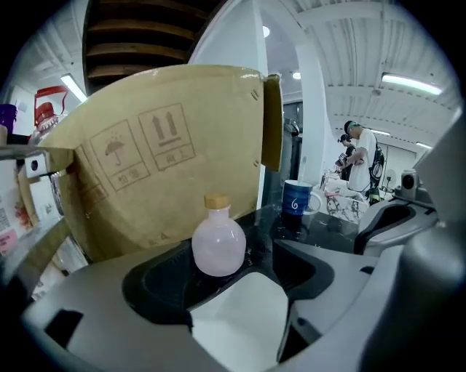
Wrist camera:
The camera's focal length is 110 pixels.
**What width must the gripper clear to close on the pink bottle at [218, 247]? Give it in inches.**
The physical width of the pink bottle at [218, 247] comes out to 3 inches.

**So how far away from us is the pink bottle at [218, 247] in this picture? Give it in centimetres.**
The estimated depth of the pink bottle at [218, 247] from the camera is 12 centimetres.

